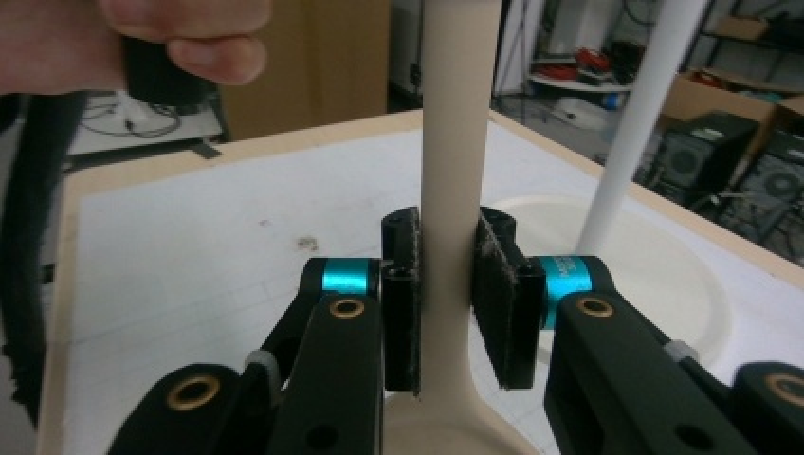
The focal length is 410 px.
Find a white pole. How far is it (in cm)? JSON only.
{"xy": [607, 207], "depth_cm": 29.4}
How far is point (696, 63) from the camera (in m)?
2.650
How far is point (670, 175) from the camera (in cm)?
147.2
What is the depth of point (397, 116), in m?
0.647
